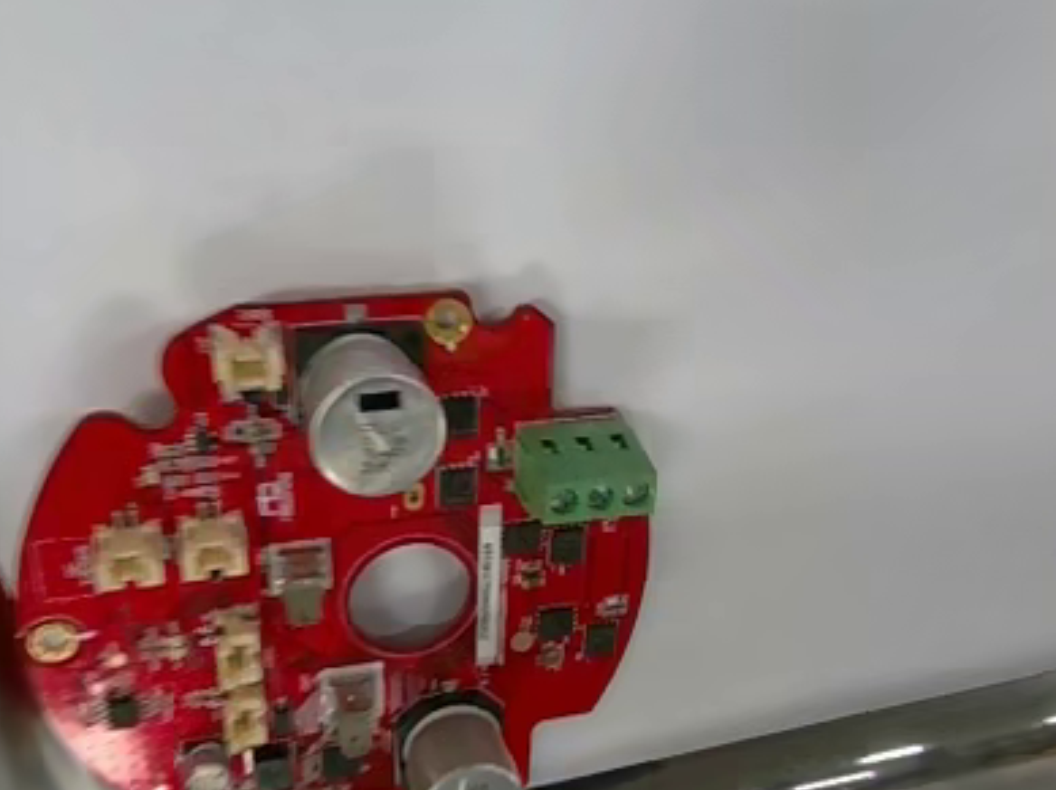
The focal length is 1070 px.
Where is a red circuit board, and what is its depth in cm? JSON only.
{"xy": [343, 566], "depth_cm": 15.0}
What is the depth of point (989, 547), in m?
0.172
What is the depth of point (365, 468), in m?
0.126
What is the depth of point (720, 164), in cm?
13.9
